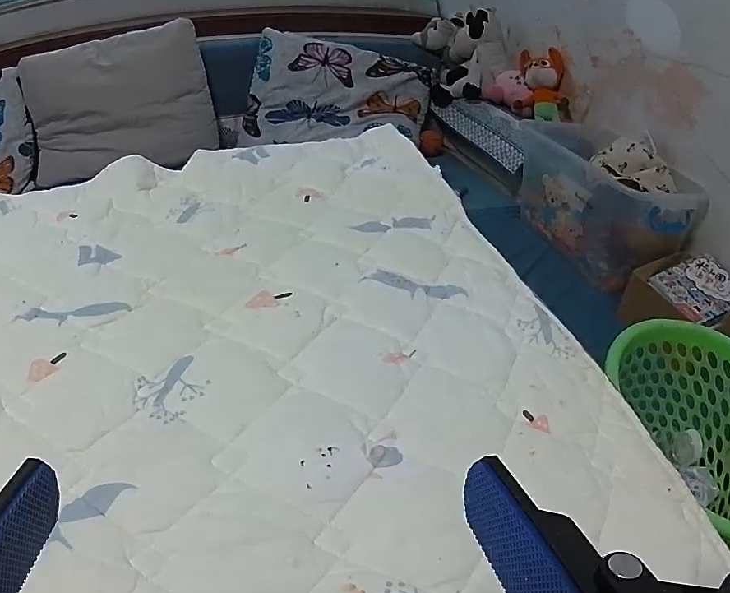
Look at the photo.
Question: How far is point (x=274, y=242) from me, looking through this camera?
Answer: 47.0 cm

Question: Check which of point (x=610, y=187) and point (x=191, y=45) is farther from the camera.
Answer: point (x=191, y=45)

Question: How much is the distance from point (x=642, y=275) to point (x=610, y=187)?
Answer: 18.6 cm

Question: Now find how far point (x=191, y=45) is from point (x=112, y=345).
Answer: 139.5 cm

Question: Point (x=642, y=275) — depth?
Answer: 93.7 cm

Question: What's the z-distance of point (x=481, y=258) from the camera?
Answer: 47.8 cm

